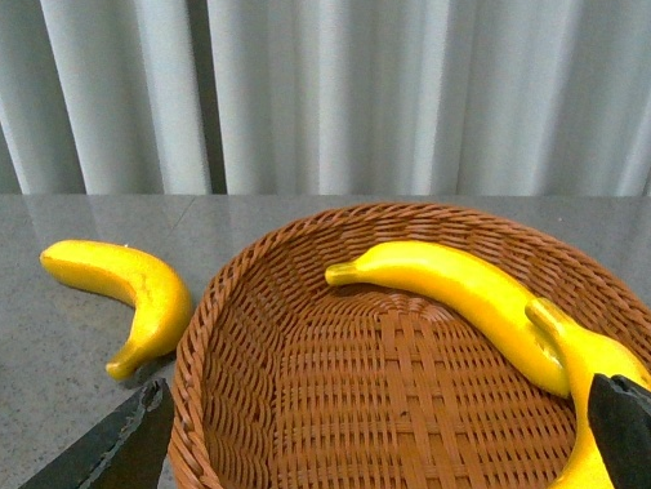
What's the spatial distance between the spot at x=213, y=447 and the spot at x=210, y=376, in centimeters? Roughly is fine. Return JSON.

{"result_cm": 5}

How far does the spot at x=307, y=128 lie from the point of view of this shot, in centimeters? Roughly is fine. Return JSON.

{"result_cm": 63}

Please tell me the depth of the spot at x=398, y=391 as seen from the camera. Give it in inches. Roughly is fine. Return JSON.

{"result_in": 12}

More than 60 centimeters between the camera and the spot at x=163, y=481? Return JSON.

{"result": false}

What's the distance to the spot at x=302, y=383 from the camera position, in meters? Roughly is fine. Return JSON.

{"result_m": 0.31}

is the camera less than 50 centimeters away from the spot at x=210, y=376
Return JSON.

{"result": true}

